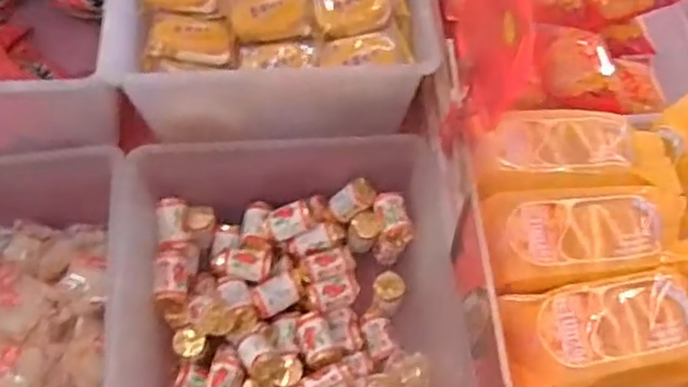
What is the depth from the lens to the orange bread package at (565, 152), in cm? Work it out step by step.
Edges: (474, 153), (666, 151)
Actual size across the line of sight ≈ 18.3 cm
Size in the image = sqrt((666 - 474)^2 + (153 - 151)^2) = 192 px
Focal length ≈ 680 px
Depth = focal length * actual size / size in the image = 680 * 18.3 / 192 = 64.8 cm
